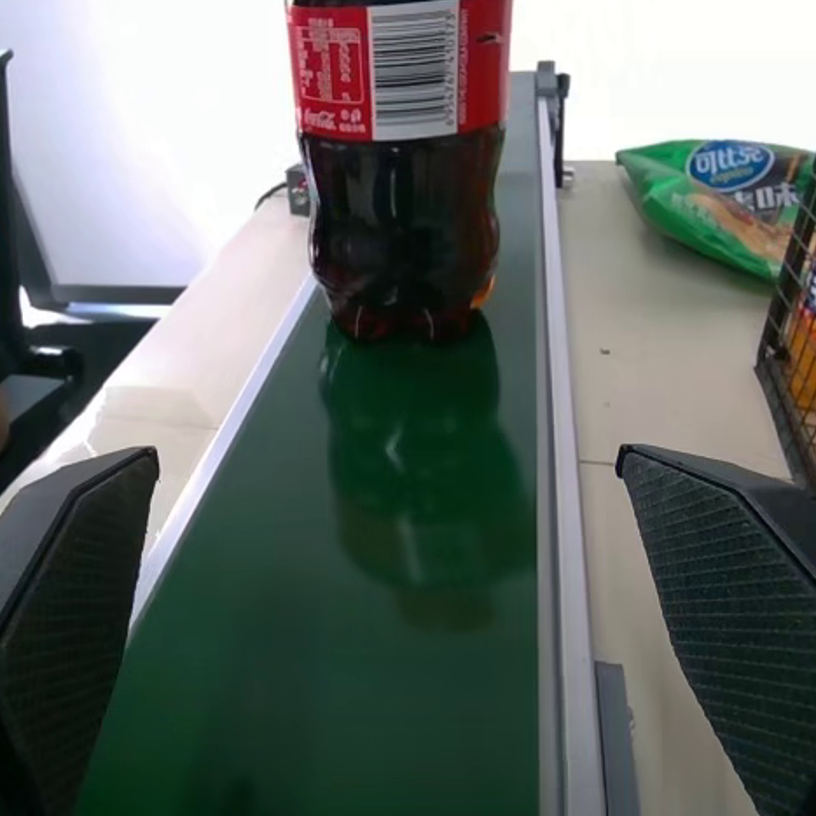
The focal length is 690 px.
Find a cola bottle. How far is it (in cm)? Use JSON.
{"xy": [401, 151], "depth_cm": 18.9}
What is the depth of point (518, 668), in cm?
12.2
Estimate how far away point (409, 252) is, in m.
0.206
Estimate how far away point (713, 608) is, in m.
0.079
